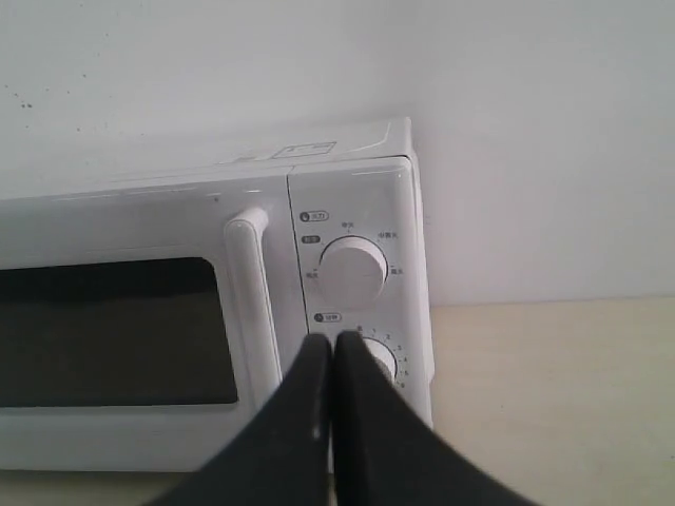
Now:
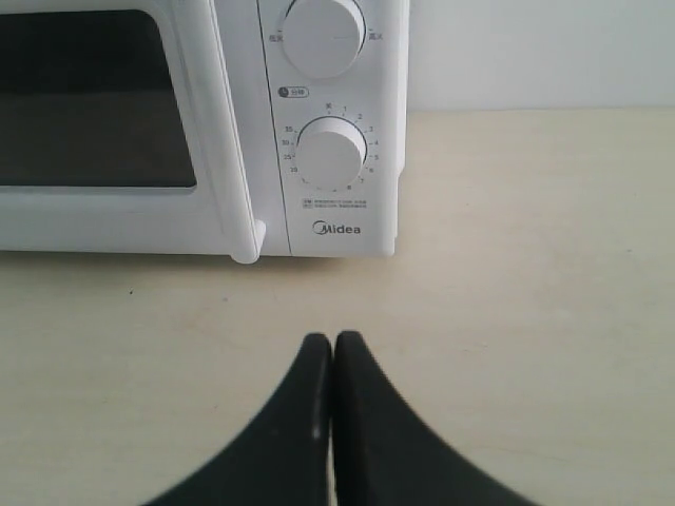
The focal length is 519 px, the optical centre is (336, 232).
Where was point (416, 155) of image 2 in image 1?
[445, 352]
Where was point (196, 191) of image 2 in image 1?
[238, 407]
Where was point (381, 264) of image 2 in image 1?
hidden
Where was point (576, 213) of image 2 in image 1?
[612, 415]
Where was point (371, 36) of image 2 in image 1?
[393, 271]
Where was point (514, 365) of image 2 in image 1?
out of view
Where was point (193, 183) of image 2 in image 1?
[235, 400]
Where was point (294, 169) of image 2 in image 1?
hidden
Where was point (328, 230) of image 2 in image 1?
hidden
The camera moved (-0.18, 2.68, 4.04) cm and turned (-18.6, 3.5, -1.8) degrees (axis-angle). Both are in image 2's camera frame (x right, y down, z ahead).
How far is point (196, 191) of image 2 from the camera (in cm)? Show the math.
Same point in image 1: (238, 407)
Lens distortion: small
Without the rotation = (238, 407) rotated by (18.6, -3.5, 1.8) degrees = (208, 230)
Parallax in y = 230 − 191 = 39 px
Pixels from centre = 230 − 232 = -2 px
Depth = (focal length × move down − pixels from centre × move ahead) / parallax = (519 × 2.68 − (-2) × 4.04) / 39 = (1390.92 − (-8.08)) / 39 = 1399 / 39 = 35.9 cm
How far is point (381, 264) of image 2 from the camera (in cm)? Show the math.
Same point in image 1: hidden, so can't triangulate
Depth by eye ≈ 41.9 cm
